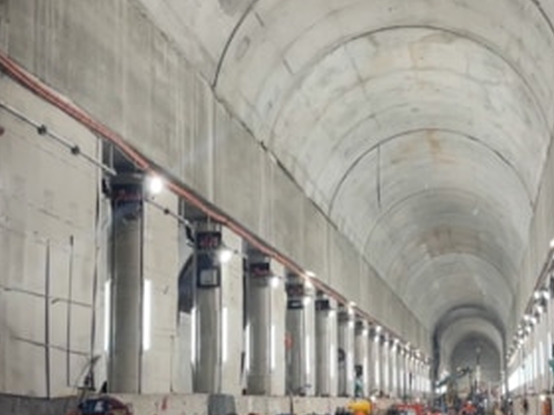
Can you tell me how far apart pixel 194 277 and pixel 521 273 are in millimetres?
24290

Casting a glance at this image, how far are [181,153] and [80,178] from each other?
14.5 feet

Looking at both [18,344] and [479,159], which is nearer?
[18,344]

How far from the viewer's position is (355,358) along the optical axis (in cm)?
3951

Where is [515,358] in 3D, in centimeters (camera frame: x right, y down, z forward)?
(1318, 837, 5359)

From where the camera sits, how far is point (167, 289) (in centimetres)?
1798

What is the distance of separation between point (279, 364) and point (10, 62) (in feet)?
51.6

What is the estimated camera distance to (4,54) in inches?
501

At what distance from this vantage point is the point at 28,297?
42.3 feet

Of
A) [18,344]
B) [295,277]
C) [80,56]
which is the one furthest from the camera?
[295,277]

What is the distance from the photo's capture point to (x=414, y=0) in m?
21.6

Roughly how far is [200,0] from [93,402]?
27.5 feet

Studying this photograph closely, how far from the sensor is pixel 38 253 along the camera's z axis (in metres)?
13.3

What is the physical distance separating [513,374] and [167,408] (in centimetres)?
4385

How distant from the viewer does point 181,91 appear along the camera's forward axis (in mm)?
19089

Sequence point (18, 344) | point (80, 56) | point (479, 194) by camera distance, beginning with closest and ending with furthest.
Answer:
point (18, 344) → point (80, 56) → point (479, 194)

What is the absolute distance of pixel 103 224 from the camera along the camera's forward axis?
16494mm

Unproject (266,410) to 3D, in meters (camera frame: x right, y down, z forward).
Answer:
(-0.27, 5.07, 24.55)

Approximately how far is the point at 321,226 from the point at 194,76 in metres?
13.4

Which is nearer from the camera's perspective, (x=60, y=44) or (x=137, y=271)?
(x=60, y=44)

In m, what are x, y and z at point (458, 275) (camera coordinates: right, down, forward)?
(11.29, 4.25, 60.92)

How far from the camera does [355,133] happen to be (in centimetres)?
3013

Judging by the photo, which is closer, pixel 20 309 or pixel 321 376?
pixel 20 309
